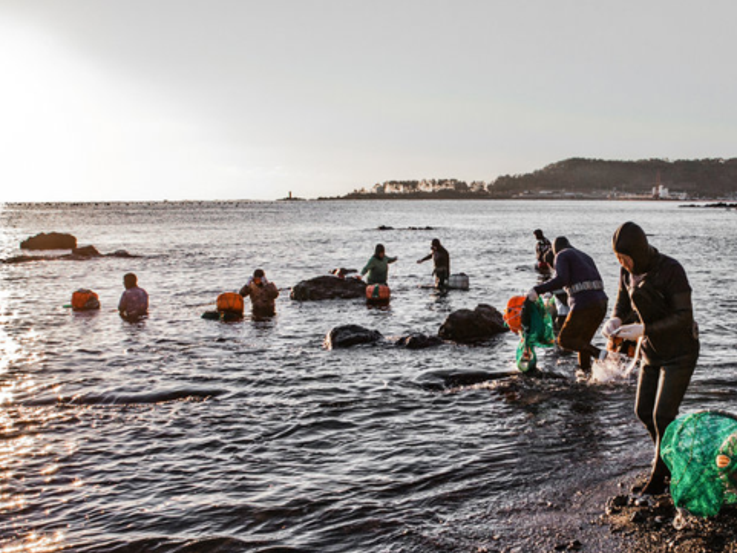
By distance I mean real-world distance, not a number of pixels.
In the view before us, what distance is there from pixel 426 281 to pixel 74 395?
19.7m

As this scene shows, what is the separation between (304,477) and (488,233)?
72235 millimetres

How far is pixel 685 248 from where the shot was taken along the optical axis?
49.8 meters

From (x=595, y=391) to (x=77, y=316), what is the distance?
1743 centimetres

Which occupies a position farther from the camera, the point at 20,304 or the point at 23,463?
the point at 20,304

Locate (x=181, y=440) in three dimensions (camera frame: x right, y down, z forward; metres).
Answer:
(-2.62, 2.33, 9.66)

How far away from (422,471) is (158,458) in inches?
139

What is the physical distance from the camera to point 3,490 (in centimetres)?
802

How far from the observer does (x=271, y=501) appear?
726 cm

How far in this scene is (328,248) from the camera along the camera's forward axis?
57740mm

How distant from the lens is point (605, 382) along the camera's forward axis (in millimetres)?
11351

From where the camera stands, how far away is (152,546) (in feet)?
21.0

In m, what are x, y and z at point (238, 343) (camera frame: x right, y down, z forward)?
(-3.22, 1.71, 17.11)

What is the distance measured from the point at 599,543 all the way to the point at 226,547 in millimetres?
3402

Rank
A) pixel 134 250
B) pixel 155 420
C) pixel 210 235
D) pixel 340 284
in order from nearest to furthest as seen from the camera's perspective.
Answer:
pixel 155 420 < pixel 340 284 < pixel 134 250 < pixel 210 235

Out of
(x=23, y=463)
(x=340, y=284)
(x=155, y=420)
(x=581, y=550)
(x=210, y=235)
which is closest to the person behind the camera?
(x=581, y=550)

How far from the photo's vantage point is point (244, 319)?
20.8 m

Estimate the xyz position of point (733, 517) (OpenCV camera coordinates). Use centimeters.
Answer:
(317, 210, 546)

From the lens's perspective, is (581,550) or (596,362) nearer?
(581,550)

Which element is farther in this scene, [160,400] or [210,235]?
[210,235]

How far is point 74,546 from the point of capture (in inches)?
257

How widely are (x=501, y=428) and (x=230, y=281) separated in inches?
1006

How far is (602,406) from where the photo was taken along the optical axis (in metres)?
9.88
